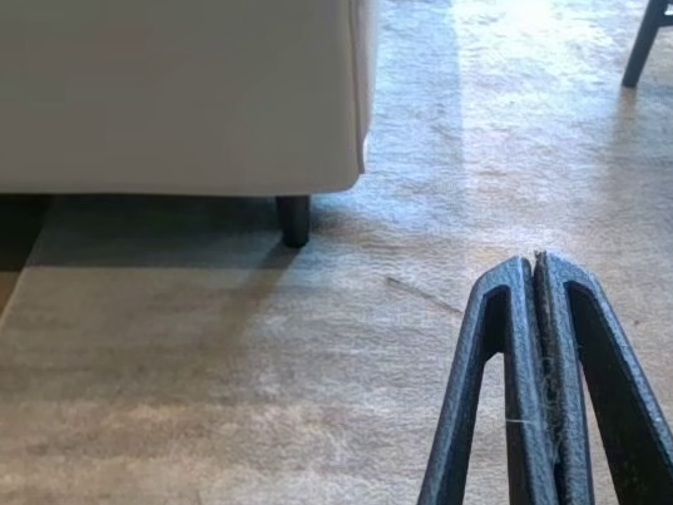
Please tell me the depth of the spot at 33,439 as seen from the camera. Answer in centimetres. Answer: 91.6 cm
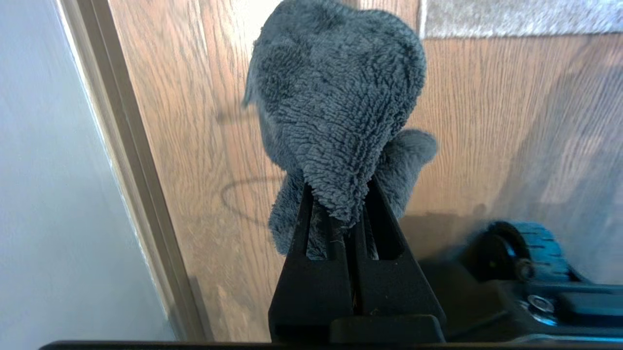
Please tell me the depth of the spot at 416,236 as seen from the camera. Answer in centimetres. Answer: 57.9 cm
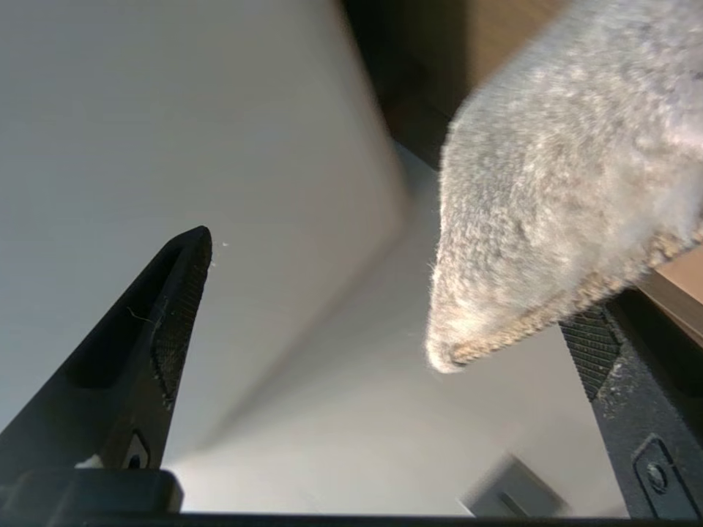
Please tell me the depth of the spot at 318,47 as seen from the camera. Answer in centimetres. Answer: 32.5 cm
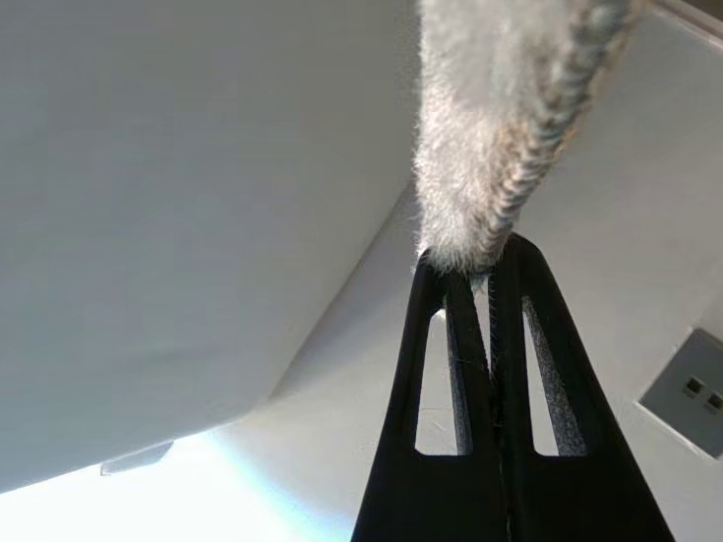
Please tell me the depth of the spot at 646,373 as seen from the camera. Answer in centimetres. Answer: 58.0 cm
